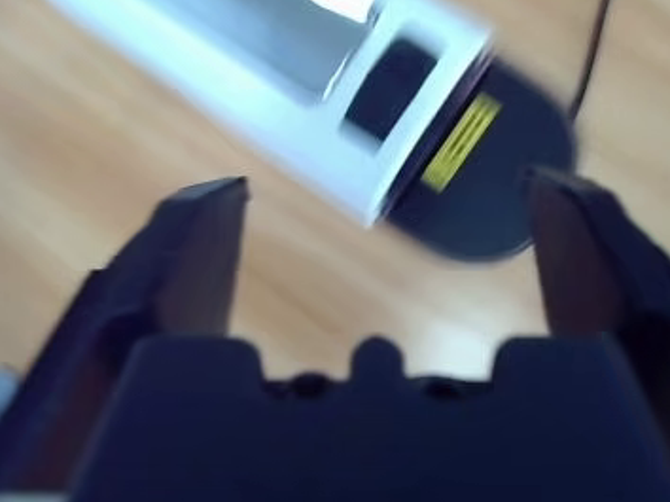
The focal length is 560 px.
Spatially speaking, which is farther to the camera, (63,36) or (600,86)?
(63,36)

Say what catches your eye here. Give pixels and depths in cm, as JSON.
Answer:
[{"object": "white coffee machine", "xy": [237, 38], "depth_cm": 23.0}]

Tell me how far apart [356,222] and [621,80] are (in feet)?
0.770

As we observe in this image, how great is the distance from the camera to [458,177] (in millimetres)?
268

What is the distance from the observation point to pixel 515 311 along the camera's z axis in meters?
0.432

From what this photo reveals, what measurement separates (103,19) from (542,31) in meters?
0.321

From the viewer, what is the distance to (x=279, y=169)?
45.1 cm

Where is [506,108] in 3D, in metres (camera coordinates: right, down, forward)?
(0.083, -0.069, 0.264)

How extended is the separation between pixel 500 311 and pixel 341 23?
0.925 feet

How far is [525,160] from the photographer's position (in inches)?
10.39

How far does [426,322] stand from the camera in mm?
441

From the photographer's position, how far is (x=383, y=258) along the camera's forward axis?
0.444m

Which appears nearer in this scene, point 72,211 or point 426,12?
point 426,12

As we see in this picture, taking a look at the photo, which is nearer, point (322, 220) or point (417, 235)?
point (417, 235)

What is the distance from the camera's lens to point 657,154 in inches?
16.25

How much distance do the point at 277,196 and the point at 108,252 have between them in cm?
14.4

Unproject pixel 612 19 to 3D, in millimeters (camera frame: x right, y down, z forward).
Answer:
(216, -180, 413)

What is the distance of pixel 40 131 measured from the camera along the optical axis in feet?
1.554
